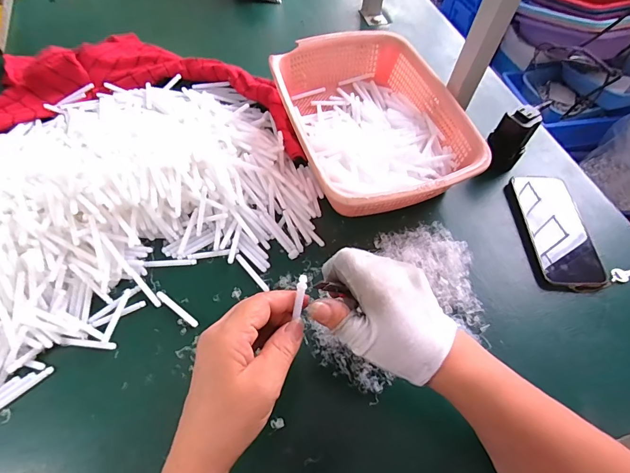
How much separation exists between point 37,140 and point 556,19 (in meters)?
1.523

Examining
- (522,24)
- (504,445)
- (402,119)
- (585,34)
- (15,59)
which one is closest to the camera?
(504,445)

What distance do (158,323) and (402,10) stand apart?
2.407 feet

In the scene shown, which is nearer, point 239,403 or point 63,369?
point 239,403

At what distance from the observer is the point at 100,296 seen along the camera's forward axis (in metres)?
0.393

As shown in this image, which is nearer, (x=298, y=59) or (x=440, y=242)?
(x=440, y=242)

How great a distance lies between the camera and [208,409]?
0.233 metres

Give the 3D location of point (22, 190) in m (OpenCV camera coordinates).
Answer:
(-0.329, -0.051, 0.412)

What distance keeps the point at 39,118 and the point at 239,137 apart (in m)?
0.297

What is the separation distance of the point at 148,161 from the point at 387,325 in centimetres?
33.4

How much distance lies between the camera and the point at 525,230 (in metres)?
0.463

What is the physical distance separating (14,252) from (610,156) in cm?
157.9

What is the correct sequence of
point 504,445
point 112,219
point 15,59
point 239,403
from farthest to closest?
1. point 15,59
2. point 112,219
3. point 504,445
4. point 239,403

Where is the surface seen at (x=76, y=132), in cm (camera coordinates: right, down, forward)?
(-32.2, -14.1, 49.6)

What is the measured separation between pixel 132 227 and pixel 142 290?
7.4 centimetres

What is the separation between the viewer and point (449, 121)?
496 mm

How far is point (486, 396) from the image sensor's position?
11.17 inches

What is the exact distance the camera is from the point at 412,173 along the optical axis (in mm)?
470

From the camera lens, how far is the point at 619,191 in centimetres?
121.4

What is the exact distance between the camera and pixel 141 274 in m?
0.411

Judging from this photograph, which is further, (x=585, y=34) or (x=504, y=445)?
(x=585, y=34)

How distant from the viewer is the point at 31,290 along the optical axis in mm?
374

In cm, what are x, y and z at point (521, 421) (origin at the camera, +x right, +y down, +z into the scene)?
(15.9, 14.2, 28.2)
